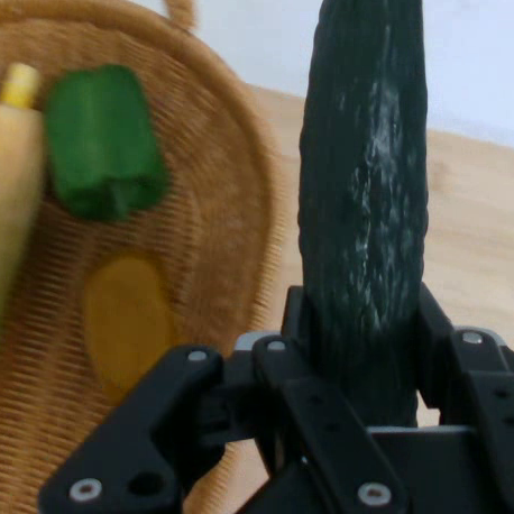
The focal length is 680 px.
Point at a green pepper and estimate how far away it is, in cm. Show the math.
Position in the image: (107, 165)
Edge pixels: (79, 72), (122, 219)
Span in pixels = sqrt((122 - 79)^2 + (219 - 72)^2) = 153 px
Physical span: about 9.1 cm
Depth = focal length * physical span / span in pixels = 680 * 9.1 / 153 = 40.4 cm
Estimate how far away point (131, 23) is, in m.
0.399
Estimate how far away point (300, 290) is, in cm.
18.7
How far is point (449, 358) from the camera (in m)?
0.149
